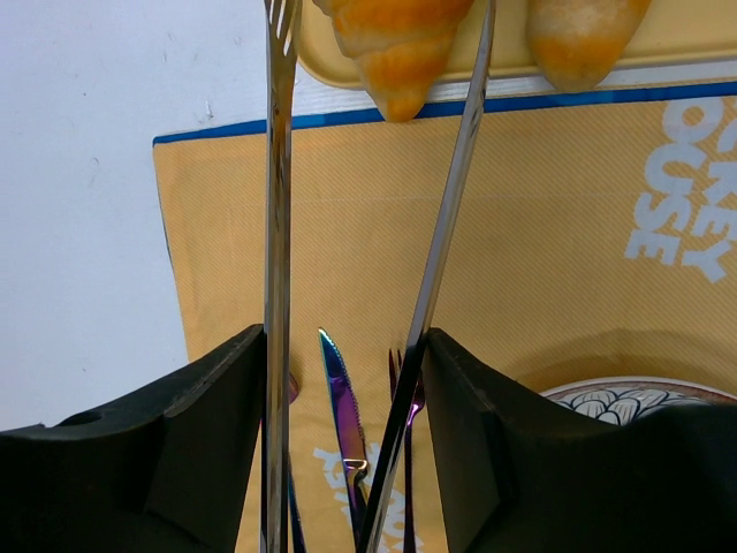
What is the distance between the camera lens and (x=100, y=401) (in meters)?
0.38

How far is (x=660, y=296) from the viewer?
0.813ft

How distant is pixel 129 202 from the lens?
0.31 metres

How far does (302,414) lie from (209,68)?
239mm

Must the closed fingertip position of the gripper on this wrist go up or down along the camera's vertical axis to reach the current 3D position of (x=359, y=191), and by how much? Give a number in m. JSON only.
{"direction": "up", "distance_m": 0.072}

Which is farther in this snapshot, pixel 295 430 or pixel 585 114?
pixel 295 430

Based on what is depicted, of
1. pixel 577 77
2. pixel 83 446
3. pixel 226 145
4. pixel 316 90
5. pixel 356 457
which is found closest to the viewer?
pixel 83 446

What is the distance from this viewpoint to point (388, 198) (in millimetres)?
268

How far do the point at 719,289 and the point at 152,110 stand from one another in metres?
0.35

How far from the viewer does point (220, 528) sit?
0.10 metres

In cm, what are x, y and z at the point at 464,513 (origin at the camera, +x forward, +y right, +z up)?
(9.0, 2.0, -4.6)

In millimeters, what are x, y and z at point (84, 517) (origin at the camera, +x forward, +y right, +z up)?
(57, -36, -30)

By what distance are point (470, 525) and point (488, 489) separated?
0.063ft

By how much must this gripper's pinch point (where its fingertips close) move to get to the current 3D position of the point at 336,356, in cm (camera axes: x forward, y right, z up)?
(15.9, -1.3, -3.3)

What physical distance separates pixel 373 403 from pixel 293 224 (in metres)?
0.14

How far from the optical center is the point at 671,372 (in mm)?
258

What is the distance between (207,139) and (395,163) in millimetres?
121

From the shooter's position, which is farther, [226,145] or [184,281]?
[184,281]

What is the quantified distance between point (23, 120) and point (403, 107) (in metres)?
0.28

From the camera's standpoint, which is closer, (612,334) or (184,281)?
(612,334)

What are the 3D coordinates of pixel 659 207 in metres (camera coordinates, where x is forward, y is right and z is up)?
(0.235, 0.156, 0.040)

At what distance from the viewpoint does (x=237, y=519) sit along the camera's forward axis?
0.11m

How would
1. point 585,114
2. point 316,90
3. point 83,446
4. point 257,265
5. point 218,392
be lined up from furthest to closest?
point 257,265, point 316,90, point 585,114, point 218,392, point 83,446

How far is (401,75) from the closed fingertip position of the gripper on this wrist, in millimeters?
129

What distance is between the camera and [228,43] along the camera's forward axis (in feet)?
0.86

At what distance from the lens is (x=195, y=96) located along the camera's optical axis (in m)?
0.28

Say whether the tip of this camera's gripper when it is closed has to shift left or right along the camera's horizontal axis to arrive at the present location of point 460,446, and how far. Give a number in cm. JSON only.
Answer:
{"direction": "right", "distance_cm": 2.6}
